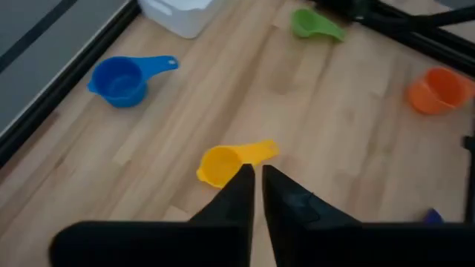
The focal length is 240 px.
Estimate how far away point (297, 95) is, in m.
0.47
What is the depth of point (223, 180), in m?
0.38
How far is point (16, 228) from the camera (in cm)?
34.0
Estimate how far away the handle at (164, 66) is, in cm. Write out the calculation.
Actual size ≈ 6.2 cm
Edge pixels: (140, 68), (178, 65)
Size in the image = √((178 - 140)² + (68 - 65)²) = 38 px
Distance = focal length · actual size / size in the image = 240 · 6.2 / 38 = 39.2 cm
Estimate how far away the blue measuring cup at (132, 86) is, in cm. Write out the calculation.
Actual size ≈ 7.9 cm
Edge pixels: (132, 57), (133, 105)
Size in the image = √((133 - 132)² + (105 - 57)²) = 48 px
Distance = focal length · actual size / size in the image = 240 · 7.9 / 48 = 39.5 cm
